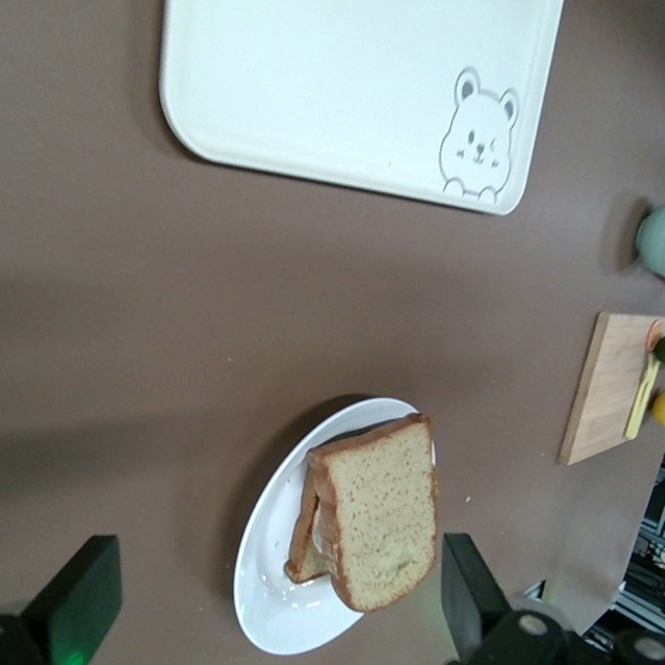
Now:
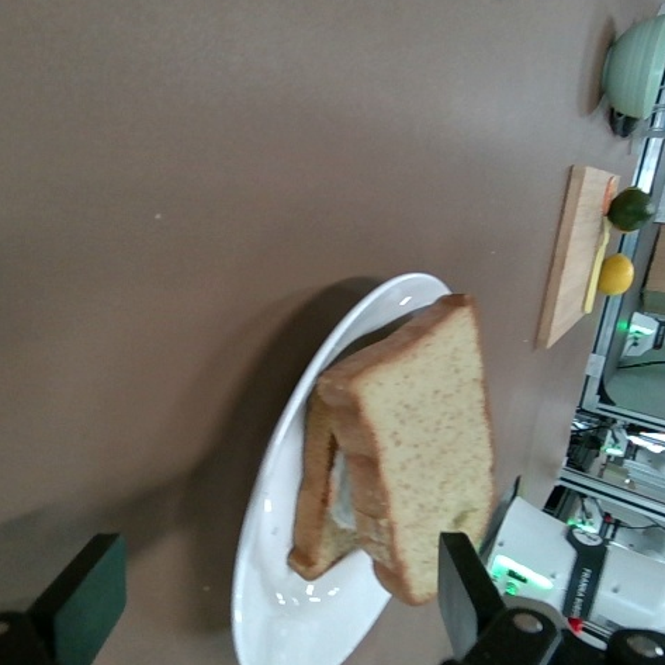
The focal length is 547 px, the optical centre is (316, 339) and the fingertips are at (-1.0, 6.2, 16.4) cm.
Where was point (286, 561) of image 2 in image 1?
[283, 567]
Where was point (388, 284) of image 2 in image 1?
[359, 403]
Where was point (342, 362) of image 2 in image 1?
[325, 445]
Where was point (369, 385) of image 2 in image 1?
[335, 461]
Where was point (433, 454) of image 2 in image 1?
[379, 513]
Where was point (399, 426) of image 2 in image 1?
[355, 490]
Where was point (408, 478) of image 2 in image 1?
[357, 524]
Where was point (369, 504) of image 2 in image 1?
[328, 533]
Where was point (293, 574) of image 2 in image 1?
[285, 576]
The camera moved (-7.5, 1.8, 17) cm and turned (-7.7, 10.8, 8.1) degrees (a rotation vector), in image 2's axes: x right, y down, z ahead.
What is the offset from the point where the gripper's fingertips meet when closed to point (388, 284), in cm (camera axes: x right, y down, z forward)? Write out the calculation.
In image 1: (359, 403)
Lens distortion: small
Corrected for the turn = (359, 403) rotated by (7.7, -10.8, -8.1) degrees = (259, 330)
Disparity in x = 259 − 388 = -129 px
Pixels from centre = 259 − 316 = -57 px
Depth = (focal length × move right − pixels from centre × move ahead) ÷ disparity = (547 × (-7.5) − (-57) × 17) ÷ (-129) = (-4102.5 − (-969)) ÷ (-129) = -3133.5 ÷ (-129) = 24.3 cm
Right of the camera = (x − centre x) × depth ÷ focal length = (388 − 316) × 24.3 ÷ 547 = 3.2 cm
Down from the camera = (y − centre y) × depth ÷ focal length = (284 − 339) × 24.3 ÷ 547 = -2.4 cm
From the fingertips = (right, down, depth) − fingertips = (3.2, -2.4, 24.3) − (-1.0, 6.2, 16.4) = (4.2, -8.6, 7.9) cm
Between the fingers? no
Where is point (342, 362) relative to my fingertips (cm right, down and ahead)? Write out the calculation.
In image 1: (325, 445)
Lens distortion: small
Corrected for the turn = (325, 445) rotated by (7.7, -10.8, -8.1) degrees = (232, 376)
Disparity in x = 232 − 342 = -110 px
Pixels from centre = 232 − 316 = -84 px
Depth = (focal length × move right − pixels from centre × move ahead) ÷ disparity = (547 × (-7.5) − (-84) × 17) ÷ (-110) = (-4102.5 − (-1428)) ÷ (-110) = -2674.5 ÷ (-110) = 24.3 cm
Right of the camera = (x − centre x) × depth ÷ focal length = (342 − 316) × 24.3 ÷ 547 = 1.2 cm
Down from the camera = (y − centre y) × depth ÷ focal length = (362 − 339) × 24.3 ÷ 547 = 1.0 cm
From the fingertips = (right, down, depth) − fingertips = (1.2, 1.0, 24.3) − (-1.0, 6.2, 16.4) = (2.2, -5.2, 7.9) cm
Between the fingers? no
